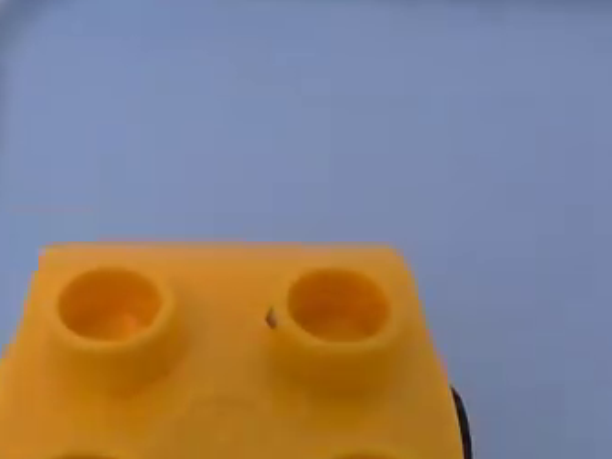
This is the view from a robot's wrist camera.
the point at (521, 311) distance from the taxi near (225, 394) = 144 mm
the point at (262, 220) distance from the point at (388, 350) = 131 mm
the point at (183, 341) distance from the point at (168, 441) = 11 mm
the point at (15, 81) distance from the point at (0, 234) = 49 mm
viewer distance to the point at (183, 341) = 70 mm
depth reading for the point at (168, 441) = 63 mm
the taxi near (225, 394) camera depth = 67 mm
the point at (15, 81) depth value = 207 mm
